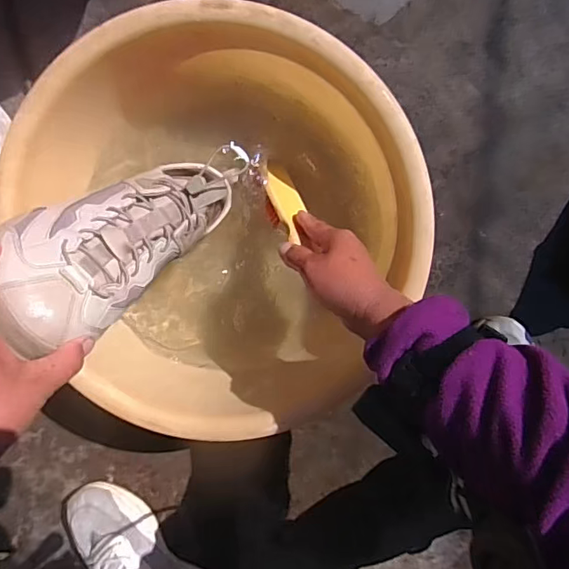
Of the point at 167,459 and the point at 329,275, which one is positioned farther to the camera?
the point at 167,459

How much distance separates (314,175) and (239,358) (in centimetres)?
22.8

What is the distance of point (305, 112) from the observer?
54.4 cm

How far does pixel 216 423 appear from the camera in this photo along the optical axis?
0.503 m

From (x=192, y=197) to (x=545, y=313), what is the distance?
46.5 centimetres

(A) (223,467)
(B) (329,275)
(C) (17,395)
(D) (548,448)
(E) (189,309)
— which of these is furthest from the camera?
(A) (223,467)

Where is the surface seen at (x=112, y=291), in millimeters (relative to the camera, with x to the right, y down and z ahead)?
(-134, 5, 399)

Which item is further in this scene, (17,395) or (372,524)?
(372,524)

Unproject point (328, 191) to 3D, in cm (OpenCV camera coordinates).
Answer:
(5.0, -10.6, 55.7)

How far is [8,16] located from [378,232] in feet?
1.676

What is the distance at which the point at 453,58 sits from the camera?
0.557 meters

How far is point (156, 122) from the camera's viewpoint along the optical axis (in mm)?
559

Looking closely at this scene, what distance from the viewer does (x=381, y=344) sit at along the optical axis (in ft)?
1.174

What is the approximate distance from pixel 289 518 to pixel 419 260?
1.362 ft

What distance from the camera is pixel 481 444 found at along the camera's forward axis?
0.995 feet

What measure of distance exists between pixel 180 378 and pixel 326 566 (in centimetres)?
34.1

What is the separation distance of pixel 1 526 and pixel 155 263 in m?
0.514

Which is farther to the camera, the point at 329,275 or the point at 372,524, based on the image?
the point at 372,524

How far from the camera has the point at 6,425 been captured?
1.024 ft

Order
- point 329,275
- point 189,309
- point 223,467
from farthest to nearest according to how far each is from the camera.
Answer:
point 223,467, point 189,309, point 329,275

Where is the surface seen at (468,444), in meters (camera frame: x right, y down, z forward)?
(0.116, 0.101, 0.312)

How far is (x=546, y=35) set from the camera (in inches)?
21.55

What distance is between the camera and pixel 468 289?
0.596 meters
